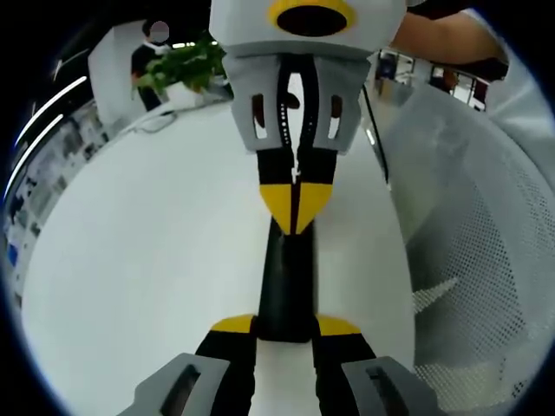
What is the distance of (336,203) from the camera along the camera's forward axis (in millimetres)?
200

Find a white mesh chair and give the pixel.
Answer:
[468, 260]

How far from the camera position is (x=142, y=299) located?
129 mm

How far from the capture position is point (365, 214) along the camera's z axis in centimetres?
19.0

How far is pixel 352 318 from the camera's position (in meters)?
0.124

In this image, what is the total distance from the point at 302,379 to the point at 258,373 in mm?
32

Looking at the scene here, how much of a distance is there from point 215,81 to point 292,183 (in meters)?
0.629

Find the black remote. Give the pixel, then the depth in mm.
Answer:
[290,278], 145 mm

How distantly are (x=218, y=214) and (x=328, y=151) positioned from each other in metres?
0.136

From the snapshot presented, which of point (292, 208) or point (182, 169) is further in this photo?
point (182, 169)

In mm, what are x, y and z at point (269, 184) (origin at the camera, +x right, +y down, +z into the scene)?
(-12, -27, 123)

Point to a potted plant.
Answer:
[186,64]

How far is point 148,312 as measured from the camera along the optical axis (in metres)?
0.121

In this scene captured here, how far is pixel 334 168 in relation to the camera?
0.119 m

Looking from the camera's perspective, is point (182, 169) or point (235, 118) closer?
point (235, 118)

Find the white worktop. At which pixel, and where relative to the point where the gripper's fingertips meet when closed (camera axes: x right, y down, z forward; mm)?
(156,242), offset (-147, -29, 47)

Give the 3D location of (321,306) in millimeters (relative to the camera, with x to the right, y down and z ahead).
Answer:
(27, 65, 133)

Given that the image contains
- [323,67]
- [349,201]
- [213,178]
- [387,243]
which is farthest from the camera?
[213,178]

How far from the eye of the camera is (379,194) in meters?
0.210

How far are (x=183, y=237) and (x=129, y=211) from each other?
0.452ft

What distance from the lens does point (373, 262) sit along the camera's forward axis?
0.155 m
